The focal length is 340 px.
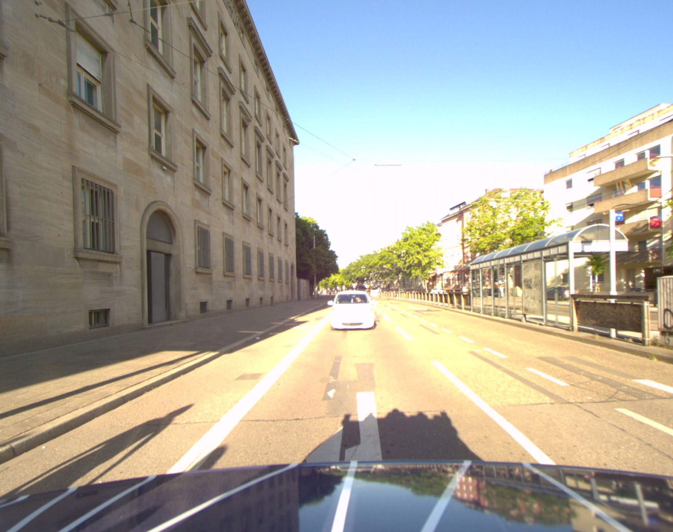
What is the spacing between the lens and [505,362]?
6866mm

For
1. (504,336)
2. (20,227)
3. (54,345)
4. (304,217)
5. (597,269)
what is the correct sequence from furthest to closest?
1. (304,217)
2. (597,269)
3. (504,336)
4. (54,345)
5. (20,227)

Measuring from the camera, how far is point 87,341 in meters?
9.49

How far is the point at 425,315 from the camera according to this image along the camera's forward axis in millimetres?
18127

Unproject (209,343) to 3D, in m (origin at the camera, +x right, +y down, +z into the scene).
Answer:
(-3.79, 2.36, 10.16)

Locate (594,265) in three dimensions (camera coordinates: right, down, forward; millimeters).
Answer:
(24432, -3, 30468)

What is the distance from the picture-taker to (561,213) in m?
39.9

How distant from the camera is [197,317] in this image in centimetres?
1582

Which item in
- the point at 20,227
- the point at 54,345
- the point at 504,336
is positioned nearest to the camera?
the point at 20,227

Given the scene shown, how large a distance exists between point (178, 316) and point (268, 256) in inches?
580

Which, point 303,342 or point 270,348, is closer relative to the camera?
point 270,348

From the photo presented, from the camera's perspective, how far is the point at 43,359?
7.75m

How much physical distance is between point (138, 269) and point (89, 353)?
396 cm

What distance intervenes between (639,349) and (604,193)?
1424 inches

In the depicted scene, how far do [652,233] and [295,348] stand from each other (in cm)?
3680

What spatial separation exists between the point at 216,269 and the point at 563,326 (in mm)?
16049

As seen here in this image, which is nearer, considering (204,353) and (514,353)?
(514,353)

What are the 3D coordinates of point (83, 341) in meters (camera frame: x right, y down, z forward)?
(-6.82, 2.08, 9.35)

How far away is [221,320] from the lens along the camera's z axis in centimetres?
1696

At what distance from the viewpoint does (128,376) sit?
21.3ft

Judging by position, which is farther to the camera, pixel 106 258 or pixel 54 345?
pixel 106 258

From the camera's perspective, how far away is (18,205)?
7.98 m

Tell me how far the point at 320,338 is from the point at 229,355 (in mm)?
3359
